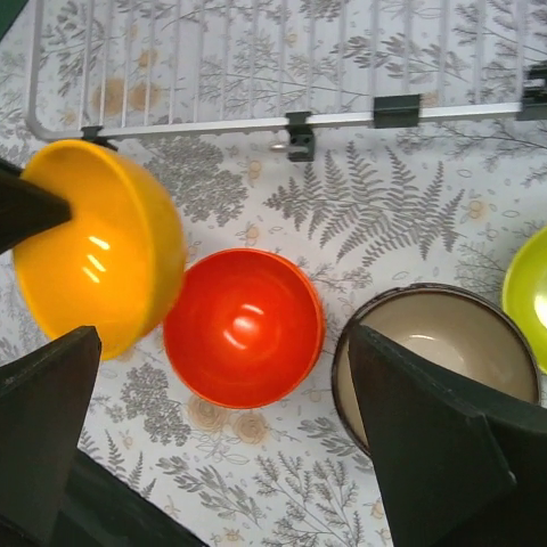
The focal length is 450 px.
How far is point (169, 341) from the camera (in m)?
0.32
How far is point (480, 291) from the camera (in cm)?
33.5
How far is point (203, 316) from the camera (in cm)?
36.3
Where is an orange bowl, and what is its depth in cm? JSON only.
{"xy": [245, 324], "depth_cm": 36.7}
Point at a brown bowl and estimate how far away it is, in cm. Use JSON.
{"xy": [446, 324], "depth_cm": 27.9}
